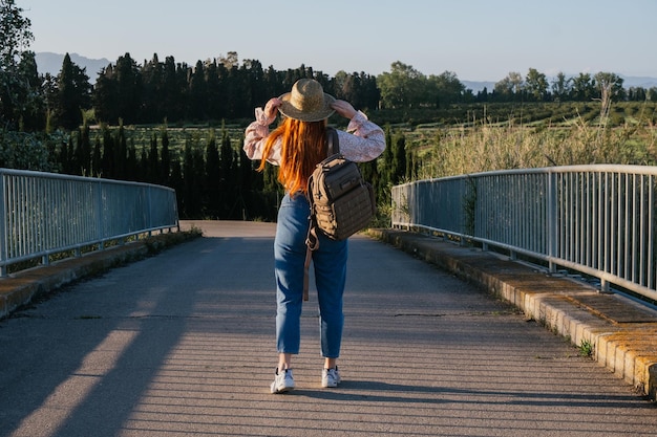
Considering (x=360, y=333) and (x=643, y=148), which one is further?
(x=643, y=148)

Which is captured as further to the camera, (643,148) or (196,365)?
(643,148)

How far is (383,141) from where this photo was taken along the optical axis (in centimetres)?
571

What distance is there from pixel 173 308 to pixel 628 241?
14.1 feet

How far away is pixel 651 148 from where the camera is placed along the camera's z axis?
11031mm

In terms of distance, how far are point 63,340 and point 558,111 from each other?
4812cm

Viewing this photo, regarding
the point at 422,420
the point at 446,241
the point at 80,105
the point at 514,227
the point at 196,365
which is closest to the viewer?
the point at 422,420

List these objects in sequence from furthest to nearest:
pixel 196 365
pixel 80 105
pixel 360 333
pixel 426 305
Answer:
pixel 80 105, pixel 426 305, pixel 360 333, pixel 196 365

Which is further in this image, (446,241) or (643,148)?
(446,241)

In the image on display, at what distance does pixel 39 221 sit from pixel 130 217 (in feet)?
19.6

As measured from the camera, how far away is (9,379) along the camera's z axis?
5746mm

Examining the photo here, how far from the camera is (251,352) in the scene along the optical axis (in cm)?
659

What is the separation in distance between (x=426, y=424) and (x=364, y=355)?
1776mm

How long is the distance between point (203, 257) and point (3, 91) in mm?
9076

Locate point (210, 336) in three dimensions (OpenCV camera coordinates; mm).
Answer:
(-958, 963, 7156)

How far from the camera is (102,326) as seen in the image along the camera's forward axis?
304 inches

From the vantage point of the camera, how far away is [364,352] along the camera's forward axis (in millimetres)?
6574

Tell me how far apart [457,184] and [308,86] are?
961cm

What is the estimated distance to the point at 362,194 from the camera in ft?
17.5

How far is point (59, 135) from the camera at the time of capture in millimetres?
21906

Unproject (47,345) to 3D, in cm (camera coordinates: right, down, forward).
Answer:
(-219, 99, 689)

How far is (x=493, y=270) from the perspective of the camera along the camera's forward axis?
10219 mm

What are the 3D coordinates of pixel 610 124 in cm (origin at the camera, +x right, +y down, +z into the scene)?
(421, -141, 1316)
